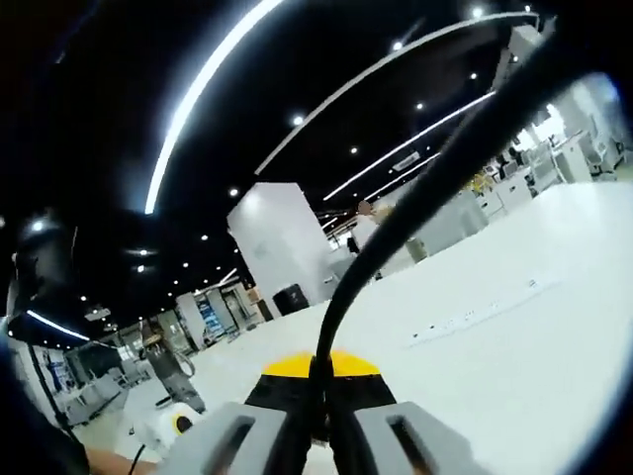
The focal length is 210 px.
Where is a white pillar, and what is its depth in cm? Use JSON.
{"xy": [275, 230], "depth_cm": 289.5}
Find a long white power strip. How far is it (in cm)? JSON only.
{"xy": [422, 336], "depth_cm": 30.4}
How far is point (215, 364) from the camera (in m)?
0.790
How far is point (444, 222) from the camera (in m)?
1.145
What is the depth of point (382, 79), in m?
2.170
